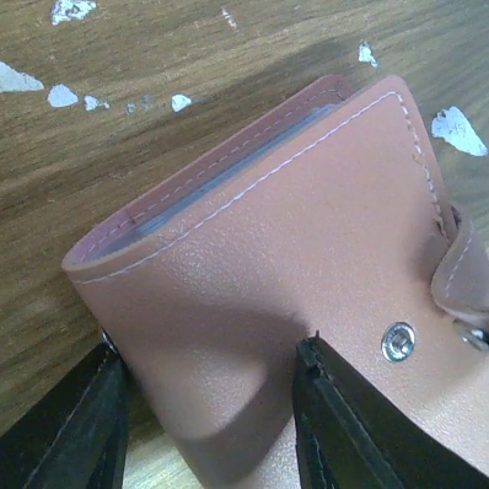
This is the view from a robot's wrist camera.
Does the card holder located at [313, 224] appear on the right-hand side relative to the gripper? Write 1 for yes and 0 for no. 1
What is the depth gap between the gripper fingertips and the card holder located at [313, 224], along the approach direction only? 8 millimeters
